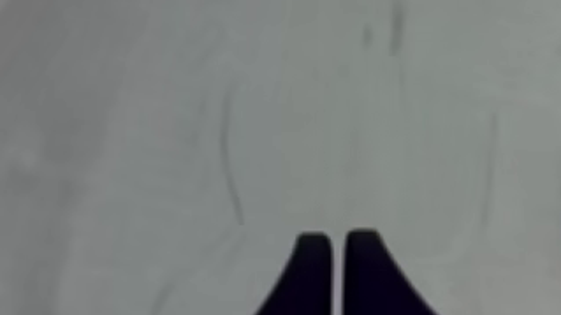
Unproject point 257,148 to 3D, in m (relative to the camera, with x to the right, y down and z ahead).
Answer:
(-0.013, -0.005, 0.394)

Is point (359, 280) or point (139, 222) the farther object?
point (139, 222)

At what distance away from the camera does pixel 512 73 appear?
502 mm

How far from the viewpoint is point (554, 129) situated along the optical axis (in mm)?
463

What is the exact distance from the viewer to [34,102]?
0.384m

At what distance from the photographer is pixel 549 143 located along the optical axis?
1.478ft

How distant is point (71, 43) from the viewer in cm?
42.2

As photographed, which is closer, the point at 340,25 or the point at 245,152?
the point at 245,152

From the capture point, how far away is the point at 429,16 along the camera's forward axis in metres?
0.529

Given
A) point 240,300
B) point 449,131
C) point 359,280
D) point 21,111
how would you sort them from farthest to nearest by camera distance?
point 449,131 > point 21,111 > point 240,300 > point 359,280

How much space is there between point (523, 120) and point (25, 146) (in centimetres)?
33.0

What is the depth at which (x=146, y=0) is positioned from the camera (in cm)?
46.8

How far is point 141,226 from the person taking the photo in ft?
1.117

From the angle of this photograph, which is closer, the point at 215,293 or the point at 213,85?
the point at 215,293

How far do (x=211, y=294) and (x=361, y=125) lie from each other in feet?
0.511

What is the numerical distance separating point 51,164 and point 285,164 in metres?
0.132

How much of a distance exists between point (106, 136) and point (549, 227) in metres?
0.269

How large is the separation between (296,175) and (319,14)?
164 millimetres

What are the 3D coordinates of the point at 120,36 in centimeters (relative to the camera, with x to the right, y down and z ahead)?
(-10.6, -7.9, 43.6)

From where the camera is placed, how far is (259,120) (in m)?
0.409

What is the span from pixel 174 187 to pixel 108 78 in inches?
3.68

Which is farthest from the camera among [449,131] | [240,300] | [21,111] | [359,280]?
[449,131]

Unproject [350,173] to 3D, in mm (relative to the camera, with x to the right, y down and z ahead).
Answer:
(41, 9, 395)
